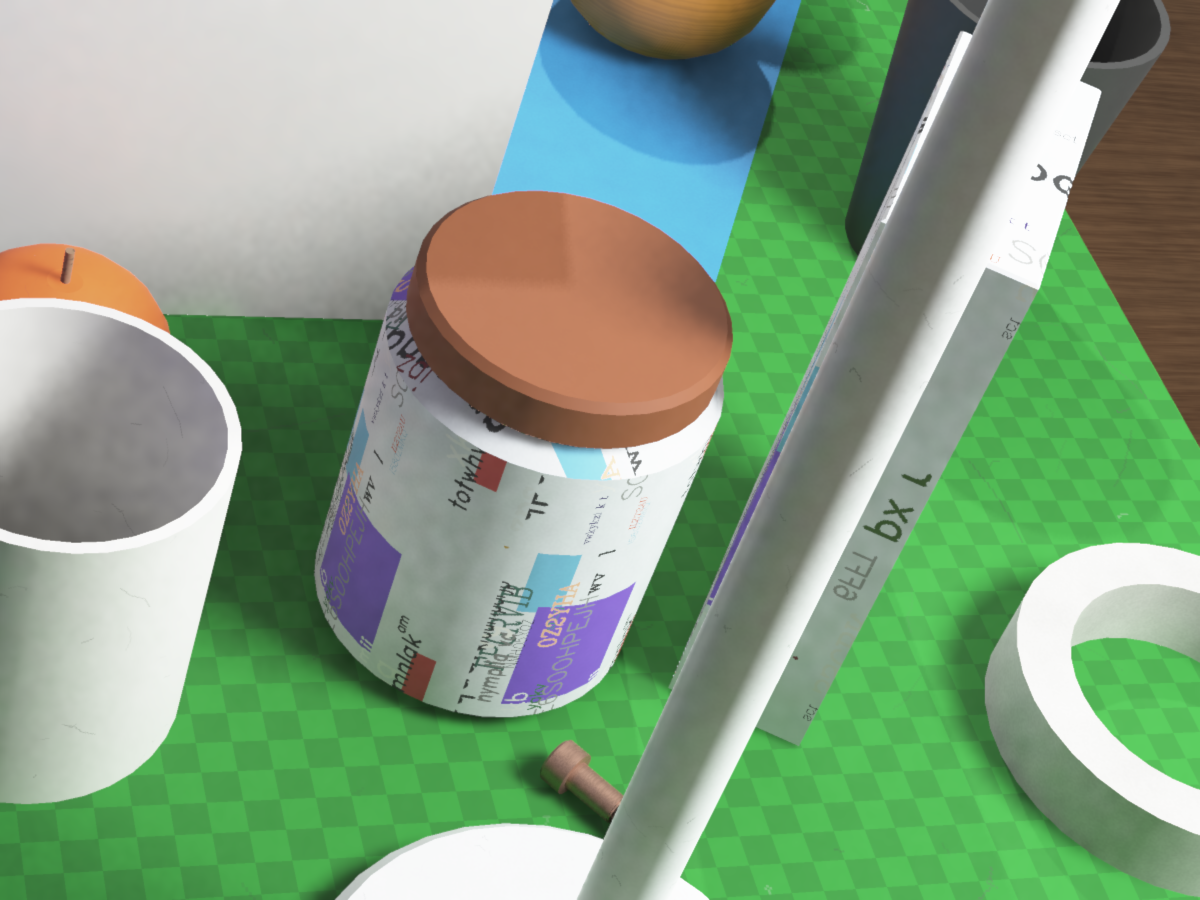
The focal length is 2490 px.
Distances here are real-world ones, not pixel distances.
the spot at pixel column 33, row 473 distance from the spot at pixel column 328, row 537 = 7.6 centimeters
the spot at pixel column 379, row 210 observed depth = 70.7 centimeters
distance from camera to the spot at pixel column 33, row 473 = 61.4 centimeters
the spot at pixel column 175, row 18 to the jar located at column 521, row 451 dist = 15.9 centimeters
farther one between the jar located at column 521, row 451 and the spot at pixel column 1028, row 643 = the spot at pixel column 1028, row 643
